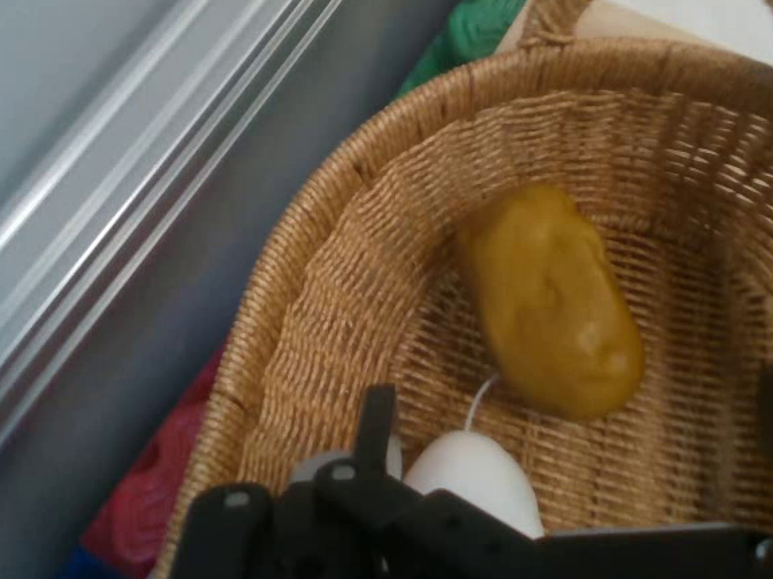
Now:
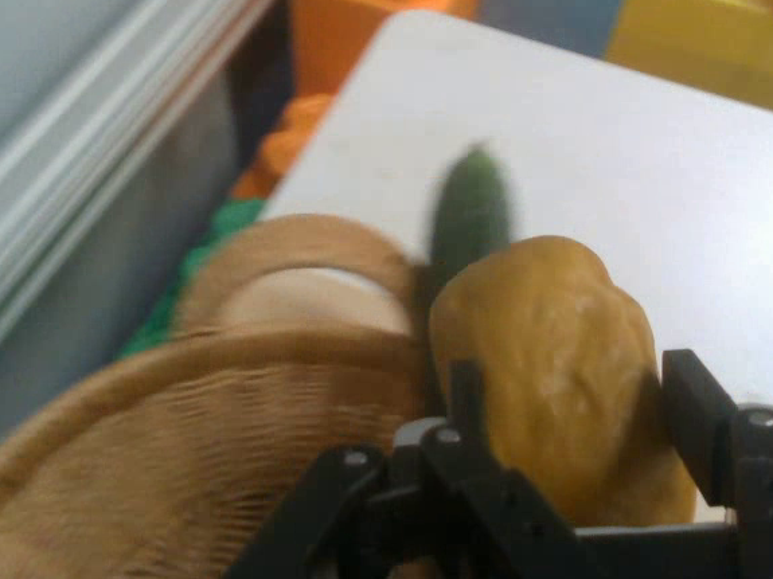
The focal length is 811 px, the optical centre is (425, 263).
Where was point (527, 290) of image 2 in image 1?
out of view
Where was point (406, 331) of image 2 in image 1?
out of view
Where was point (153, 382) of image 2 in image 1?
[497, 92]
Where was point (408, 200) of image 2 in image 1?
out of view
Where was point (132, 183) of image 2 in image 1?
out of view
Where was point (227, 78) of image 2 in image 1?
out of view
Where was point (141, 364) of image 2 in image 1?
[491, 69]
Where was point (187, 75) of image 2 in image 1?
out of view
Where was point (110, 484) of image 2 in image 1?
[438, 195]
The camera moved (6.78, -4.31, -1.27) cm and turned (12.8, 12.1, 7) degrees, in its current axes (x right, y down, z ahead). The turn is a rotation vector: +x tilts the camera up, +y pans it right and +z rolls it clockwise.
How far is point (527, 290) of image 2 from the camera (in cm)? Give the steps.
Match in image 1: out of view, so can't triangulate
Estimated depth ≈ 18.3 cm
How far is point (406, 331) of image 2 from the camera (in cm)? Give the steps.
Match in image 1: out of view, so can't triangulate
Estimated depth ≈ 34.6 cm
